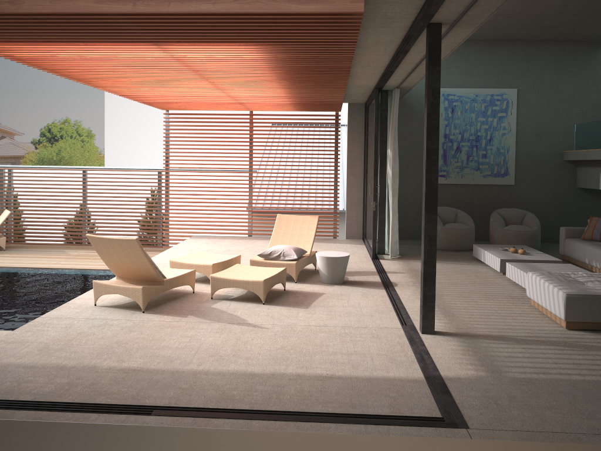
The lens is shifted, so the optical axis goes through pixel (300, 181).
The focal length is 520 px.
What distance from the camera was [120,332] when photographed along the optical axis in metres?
4.94

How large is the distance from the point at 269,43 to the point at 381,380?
10.3ft

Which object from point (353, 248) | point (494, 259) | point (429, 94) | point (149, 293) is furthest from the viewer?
point (353, 248)

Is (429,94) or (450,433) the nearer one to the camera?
(450,433)

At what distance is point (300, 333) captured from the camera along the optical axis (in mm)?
4999

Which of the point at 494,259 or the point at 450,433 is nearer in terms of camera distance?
the point at 450,433

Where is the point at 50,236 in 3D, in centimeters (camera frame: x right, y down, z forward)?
(-571, 124, 1186)

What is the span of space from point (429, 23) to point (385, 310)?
10.1 feet

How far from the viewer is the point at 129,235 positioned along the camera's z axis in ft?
38.4

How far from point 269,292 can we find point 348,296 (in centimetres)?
100

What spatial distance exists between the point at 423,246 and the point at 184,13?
2977 millimetres

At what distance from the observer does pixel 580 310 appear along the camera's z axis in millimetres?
5086

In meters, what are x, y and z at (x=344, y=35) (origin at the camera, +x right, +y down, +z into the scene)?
(0.39, -1.32, 4.68)

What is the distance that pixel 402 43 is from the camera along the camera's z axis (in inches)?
220

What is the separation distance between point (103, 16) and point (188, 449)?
369 cm

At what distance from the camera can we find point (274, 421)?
3.24 meters

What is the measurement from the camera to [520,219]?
33.4 ft

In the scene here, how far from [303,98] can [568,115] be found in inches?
235

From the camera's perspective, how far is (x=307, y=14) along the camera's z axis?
4030 millimetres

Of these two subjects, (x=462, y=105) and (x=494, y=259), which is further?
(x=462, y=105)

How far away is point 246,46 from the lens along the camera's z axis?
204 inches

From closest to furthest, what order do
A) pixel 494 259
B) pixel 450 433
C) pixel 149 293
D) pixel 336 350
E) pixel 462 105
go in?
1. pixel 450 433
2. pixel 336 350
3. pixel 149 293
4. pixel 494 259
5. pixel 462 105

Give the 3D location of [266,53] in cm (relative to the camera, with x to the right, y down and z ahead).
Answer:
(-36, -134, 539)
